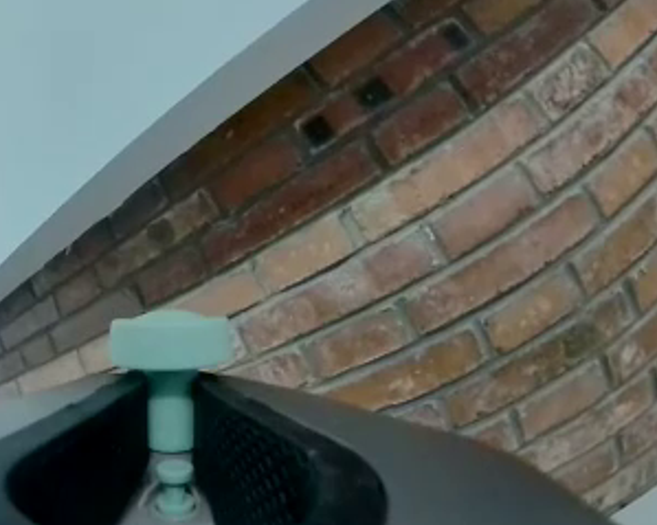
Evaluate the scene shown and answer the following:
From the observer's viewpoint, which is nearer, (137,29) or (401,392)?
(137,29)

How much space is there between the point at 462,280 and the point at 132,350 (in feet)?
1.165

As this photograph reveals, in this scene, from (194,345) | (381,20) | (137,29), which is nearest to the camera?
(194,345)

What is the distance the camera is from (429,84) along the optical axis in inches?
14.25

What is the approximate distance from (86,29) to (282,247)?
34.9 centimetres

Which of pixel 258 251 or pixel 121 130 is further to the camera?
pixel 258 251

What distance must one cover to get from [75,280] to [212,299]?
10.05 inches

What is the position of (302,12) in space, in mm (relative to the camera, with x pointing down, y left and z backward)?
(-203, 4, -238)

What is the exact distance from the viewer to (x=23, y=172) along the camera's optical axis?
26.8cm

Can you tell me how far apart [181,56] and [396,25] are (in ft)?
0.849

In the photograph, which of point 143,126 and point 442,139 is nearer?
point 143,126

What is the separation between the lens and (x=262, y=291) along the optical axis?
40.2 centimetres

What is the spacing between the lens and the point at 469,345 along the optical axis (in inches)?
15.17

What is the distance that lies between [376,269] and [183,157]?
10.91 inches

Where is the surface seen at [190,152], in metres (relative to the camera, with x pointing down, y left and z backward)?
(-0.144, 0.172, -0.392)

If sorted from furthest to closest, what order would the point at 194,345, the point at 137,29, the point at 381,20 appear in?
the point at 381,20 > the point at 137,29 > the point at 194,345

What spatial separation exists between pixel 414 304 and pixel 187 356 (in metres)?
0.324

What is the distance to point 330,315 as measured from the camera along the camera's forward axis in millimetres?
397

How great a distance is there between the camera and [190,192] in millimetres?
399

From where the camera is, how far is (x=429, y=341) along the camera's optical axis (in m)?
0.389

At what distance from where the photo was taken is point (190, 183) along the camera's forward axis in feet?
1.304

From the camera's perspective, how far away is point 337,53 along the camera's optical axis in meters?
0.365

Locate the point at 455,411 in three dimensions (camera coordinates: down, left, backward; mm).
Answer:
(164, -150, -392)
